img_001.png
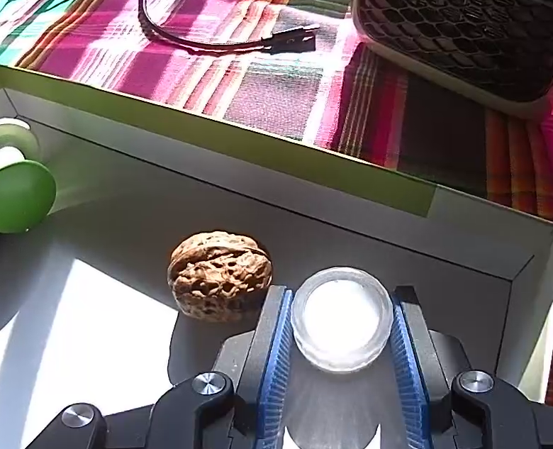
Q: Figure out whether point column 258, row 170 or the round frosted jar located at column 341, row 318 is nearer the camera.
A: round frosted jar located at column 341, row 318
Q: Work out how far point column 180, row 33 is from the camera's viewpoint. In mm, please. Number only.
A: 223
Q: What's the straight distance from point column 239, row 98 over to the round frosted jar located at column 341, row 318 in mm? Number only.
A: 115
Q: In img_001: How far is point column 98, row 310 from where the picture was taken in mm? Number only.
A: 137
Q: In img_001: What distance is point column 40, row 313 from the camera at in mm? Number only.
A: 137
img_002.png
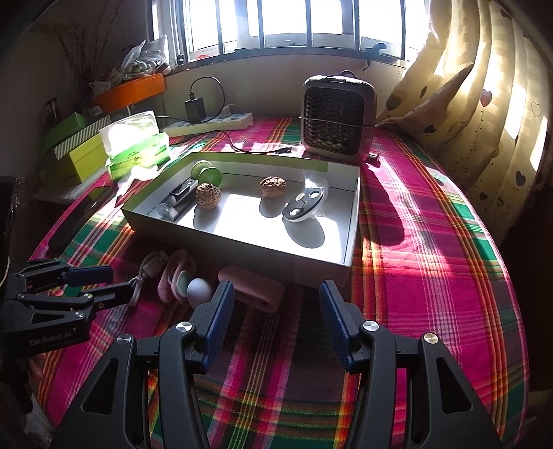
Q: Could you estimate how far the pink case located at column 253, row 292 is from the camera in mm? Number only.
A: 138
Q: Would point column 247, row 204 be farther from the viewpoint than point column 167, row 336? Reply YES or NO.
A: YES
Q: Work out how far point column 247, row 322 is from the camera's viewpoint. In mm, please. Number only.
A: 143
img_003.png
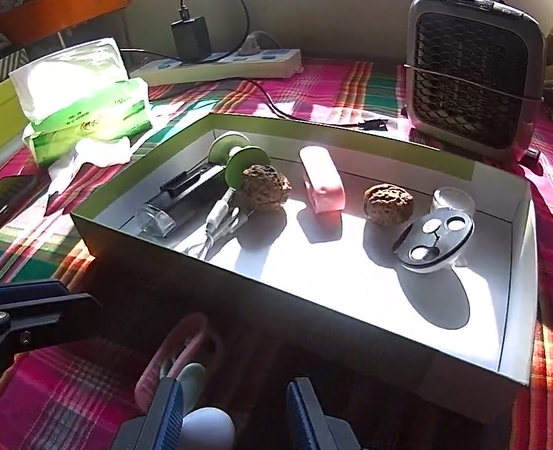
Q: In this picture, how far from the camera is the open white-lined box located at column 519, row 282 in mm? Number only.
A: 160
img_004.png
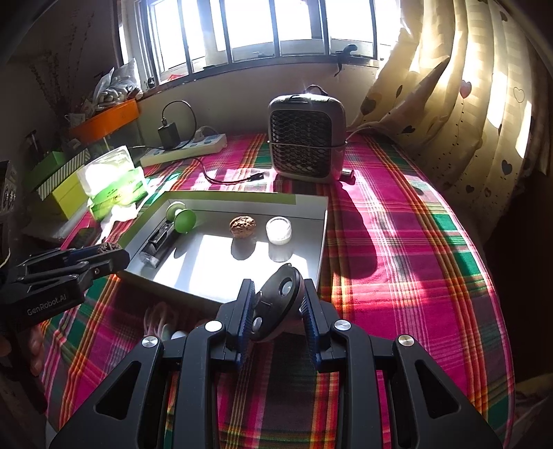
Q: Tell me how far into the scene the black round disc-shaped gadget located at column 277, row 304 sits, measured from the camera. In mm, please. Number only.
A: 99
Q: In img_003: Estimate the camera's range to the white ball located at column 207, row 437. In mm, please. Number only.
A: 107
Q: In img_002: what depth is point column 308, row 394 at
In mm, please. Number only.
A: 103
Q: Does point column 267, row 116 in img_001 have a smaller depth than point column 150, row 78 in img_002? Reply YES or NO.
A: YES
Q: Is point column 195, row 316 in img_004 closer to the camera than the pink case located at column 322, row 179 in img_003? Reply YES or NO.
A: YES
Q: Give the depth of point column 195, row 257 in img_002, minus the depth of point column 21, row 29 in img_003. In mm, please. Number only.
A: -304
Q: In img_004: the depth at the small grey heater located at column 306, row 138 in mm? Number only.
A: 272
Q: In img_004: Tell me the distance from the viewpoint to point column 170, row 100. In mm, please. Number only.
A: 543
